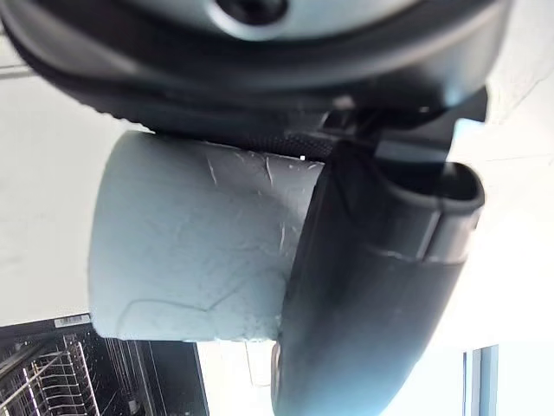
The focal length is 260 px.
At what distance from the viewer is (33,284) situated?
0.519 m

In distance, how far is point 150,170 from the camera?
0.247 feet

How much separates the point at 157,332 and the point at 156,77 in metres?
0.068

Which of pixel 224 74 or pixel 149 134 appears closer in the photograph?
pixel 224 74

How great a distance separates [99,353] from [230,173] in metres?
0.714

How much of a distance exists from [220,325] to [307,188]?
0.162ft

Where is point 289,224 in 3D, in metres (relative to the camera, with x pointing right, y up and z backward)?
(0.000, -0.002, -0.081)

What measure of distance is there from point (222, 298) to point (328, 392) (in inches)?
1.52

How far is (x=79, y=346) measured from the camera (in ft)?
1.838

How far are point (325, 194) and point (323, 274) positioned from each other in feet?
0.063

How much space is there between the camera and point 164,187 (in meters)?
0.075

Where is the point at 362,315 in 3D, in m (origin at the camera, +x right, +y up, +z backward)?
(0.017, -0.023, -0.061)

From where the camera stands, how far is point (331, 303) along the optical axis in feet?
0.205

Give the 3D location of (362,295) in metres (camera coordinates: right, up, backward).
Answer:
(0.017, -0.018, -0.059)

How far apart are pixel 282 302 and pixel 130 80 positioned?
0.069m

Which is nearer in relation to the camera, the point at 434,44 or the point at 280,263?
the point at 434,44

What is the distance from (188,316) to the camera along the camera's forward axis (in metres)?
0.077

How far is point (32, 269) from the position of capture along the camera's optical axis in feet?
1.686

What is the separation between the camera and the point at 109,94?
2.38 inches

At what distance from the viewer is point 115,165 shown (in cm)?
7.4

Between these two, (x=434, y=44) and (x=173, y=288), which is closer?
(x=434, y=44)
